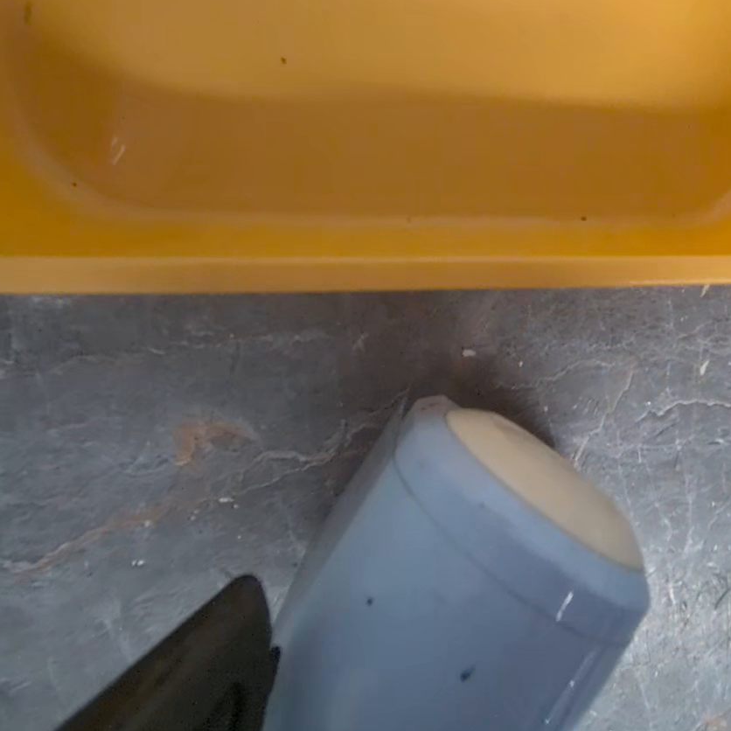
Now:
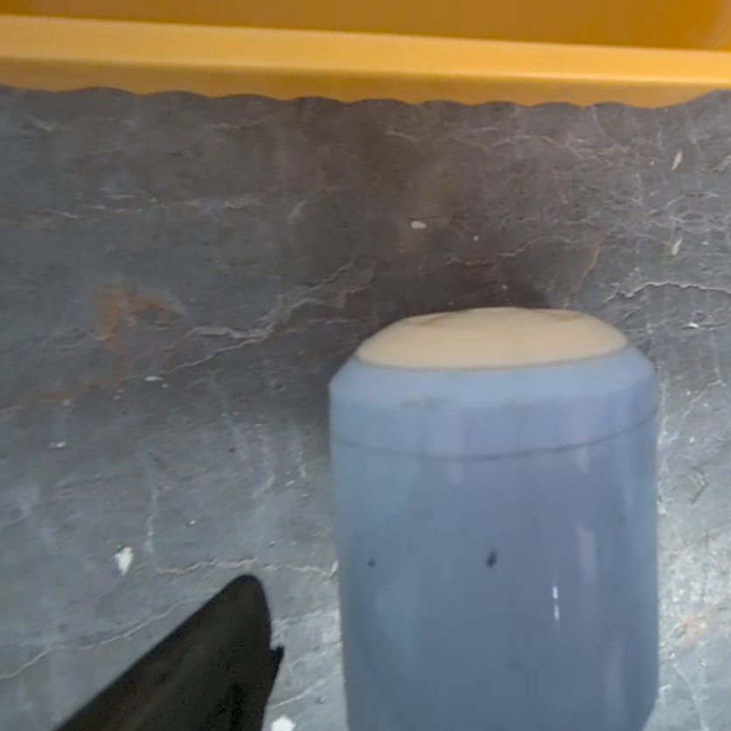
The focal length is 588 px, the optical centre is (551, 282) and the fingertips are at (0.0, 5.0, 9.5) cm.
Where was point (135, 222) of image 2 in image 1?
[214, 356]
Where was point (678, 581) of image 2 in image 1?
[701, 681]
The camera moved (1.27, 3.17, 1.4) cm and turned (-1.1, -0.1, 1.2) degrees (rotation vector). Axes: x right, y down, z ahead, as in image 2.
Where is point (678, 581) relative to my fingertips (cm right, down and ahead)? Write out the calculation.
In image 1: (701, 681)
Lens distortion: small, but non-square pixels can throw off triangulation
Depth ≈ 18.1 cm
Right of the camera ≈ 3.9 cm
Down from the camera ≈ 8.6 cm
From the fingertips = (right, down, depth) − fingertips = (3.9, 8.6, 18.1) − (0.0, 5.0, 9.5) = (3.9, 3.6, 8.6) cm
Between the fingers? no
